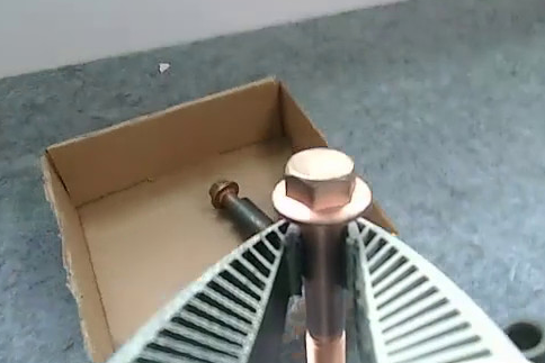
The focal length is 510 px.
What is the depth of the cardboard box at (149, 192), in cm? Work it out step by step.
Actual span ~ 17.2 cm
Edge pixels: (65, 264), (278, 82)
Span in the image = sqrt((278 - 65)**2 + (264 - 82)**2) = 280 px
Depth = focal length * actual span / span in the image = 510 * 17.2 / 280 = 31.3 cm
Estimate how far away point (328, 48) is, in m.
0.465
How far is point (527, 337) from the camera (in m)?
0.160
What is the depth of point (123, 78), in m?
0.430
